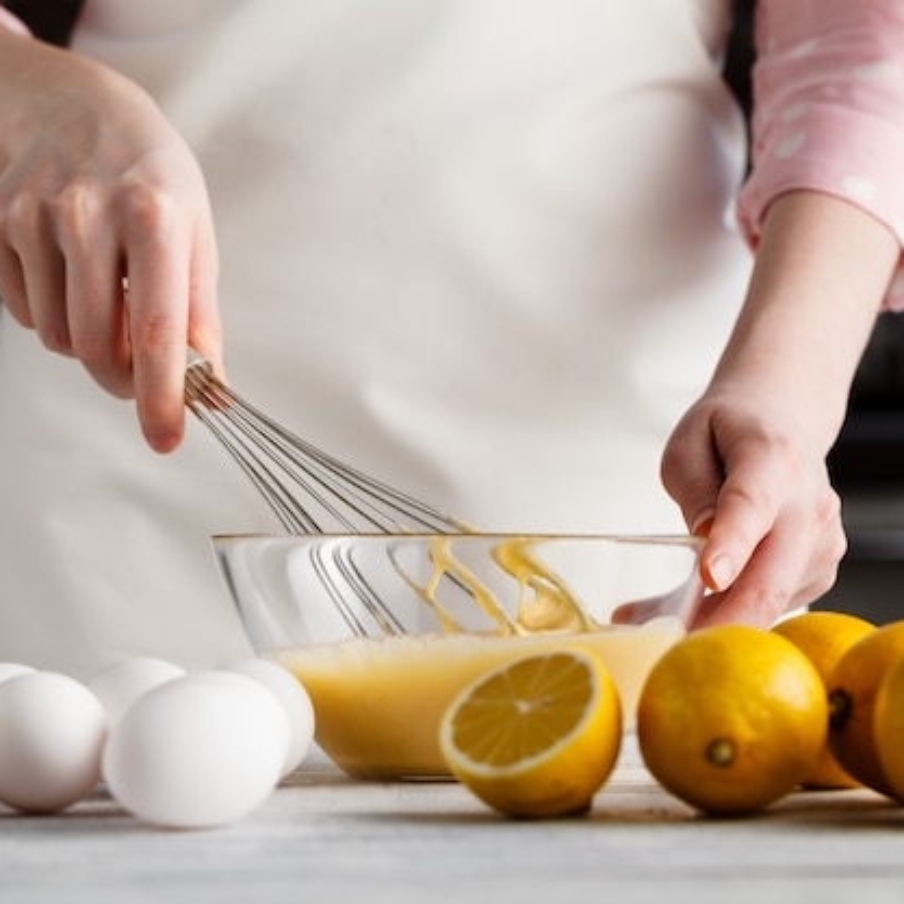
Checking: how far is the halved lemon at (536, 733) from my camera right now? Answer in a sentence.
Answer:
The range from the camera to the halved lemon at (536, 733) is 90.2 cm.
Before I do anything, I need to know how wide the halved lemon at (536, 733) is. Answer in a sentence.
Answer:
The breadth of the halved lemon at (536, 733) is about 5.7 cm.
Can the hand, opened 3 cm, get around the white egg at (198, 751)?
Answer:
no
